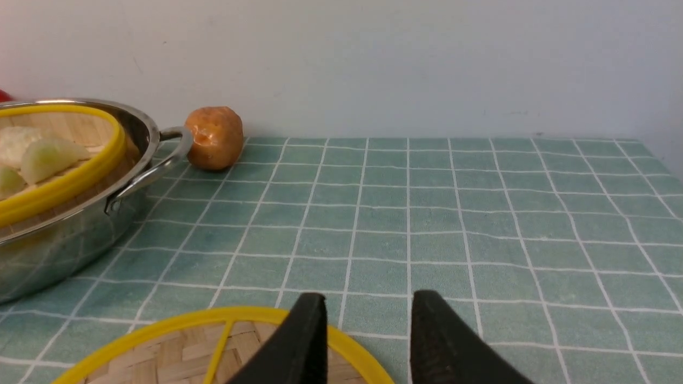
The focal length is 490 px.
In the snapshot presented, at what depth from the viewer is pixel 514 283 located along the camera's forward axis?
0.363m

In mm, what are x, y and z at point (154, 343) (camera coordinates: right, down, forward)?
(-116, 94, 306)

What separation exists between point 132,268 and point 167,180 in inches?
5.89

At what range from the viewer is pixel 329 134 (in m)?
0.607

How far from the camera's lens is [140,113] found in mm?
492

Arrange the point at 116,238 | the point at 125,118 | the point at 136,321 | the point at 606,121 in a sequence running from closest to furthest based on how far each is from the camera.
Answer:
the point at 136,321 → the point at 116,238 → the point at 125,118 → the point at 606,121

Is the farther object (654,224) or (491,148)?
(491,148)

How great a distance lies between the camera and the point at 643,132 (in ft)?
1.843

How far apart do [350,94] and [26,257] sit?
0.359 m

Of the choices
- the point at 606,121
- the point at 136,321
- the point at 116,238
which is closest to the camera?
the point at 136,321

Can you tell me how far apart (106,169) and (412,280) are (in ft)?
0.844

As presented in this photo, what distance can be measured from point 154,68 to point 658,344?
55.4 centimetres

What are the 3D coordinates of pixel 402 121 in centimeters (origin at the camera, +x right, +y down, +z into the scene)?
(7.3, -8.5, 58.6)

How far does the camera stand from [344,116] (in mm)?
590

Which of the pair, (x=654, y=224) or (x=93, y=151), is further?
(x=93, y=151)

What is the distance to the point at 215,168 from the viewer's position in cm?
51.8

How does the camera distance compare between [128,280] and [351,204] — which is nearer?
[128,280]

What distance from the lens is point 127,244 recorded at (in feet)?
1.410

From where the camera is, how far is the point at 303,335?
0.301 feet

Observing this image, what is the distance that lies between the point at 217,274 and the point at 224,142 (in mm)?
166

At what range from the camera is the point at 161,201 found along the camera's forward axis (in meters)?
0.491

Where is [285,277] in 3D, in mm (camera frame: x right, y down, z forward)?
(-44, 67, 382)

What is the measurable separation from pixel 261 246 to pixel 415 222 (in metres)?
0.138
